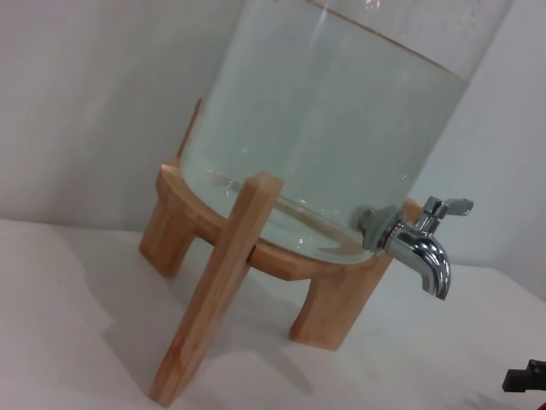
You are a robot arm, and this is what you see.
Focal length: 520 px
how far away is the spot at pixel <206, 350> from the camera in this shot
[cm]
29.1 centimeters
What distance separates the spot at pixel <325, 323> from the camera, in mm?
385 millimeters
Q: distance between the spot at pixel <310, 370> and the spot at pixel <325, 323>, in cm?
3.6 centimeters
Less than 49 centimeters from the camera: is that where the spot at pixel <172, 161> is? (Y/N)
Y
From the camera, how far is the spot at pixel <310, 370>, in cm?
36.9 centimeters
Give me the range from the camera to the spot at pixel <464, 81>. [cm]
28.3 centimeters
